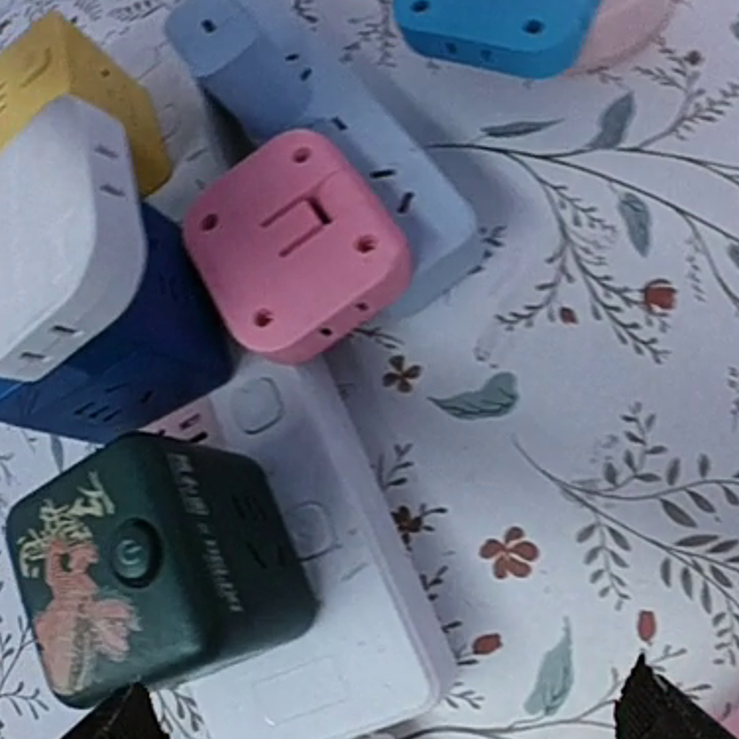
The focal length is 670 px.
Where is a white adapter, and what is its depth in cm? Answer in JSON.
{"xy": [56, 234], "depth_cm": 13.7}
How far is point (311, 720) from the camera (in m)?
0.18
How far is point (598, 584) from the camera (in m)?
0.19
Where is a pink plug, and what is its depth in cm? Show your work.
Position in the image: (295, 246)
Edges: (216, 301), (372, 194)
Size in pixels = sqrt((372 - 216)^2 + (301 - 194)^2) = 189 px
Real size: about 5.6 cm
Distance from the camera = focal length * real size / size in pixels = 670 * 5.6 / 189 = 19.9 cm
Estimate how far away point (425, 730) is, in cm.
19.5
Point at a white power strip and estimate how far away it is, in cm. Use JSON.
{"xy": [370, 667], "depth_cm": 17.5}
